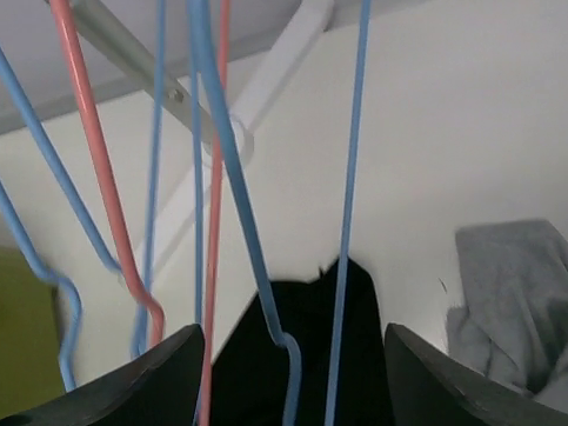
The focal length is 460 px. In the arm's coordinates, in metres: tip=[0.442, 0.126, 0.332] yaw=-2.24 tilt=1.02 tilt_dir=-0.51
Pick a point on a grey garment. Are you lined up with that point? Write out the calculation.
Grey garment: pixel (526, 286)
Where the gripper would land if it went straight down: (373, 338)
Error right in the image ≈ 0.136 m
Error up in the image ≈ 0.045 m
Image right, in the arm's axes = (cos(yaw), sin(yaw)) = (cos(-2.24), sin(-2.24)) = (-0.620, -0.784)
Image up, in the arm's axes = (-sin(yaw), cos(yaw)) = (0.784, -0.620)
Move = error right × image right + error up × image up = 0.136 × (-0.620, -0.784) + 0.045 × (0.784, -0.620) = (-0.049, -0.135) m
Target = tip + move = (0.442, 0.126) + (-0.049, -0.135) = (0.393, -0.009) m
Length of the move = √((-0.049)² + (-0.135)²) = 0.144 m
Lined up (within 0.02 m)? 0.144 ≥ 0.02, so no
